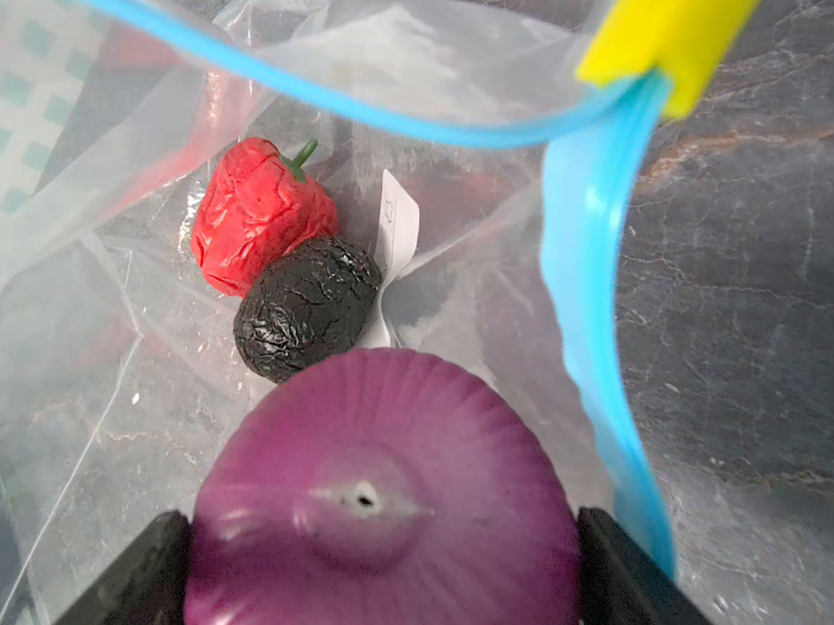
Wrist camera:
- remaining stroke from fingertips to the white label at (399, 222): 15.6 cm
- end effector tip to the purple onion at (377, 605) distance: 2.1 cm
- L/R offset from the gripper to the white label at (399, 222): right: 1.1 cm
